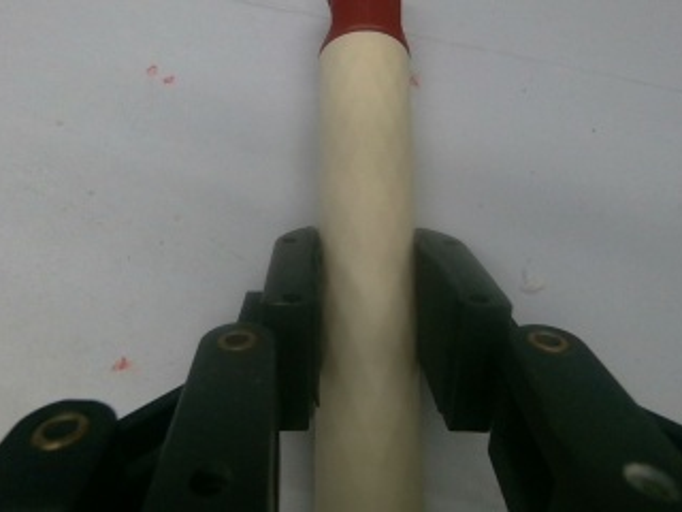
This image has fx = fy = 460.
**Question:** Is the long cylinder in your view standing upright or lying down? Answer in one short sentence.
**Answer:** It is lying down on the surface.

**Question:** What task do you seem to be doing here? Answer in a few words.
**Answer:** Grasping a rod-shaped object

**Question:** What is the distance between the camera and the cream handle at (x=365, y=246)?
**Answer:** 9.1cm

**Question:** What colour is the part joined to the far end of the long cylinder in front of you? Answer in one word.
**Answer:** Red

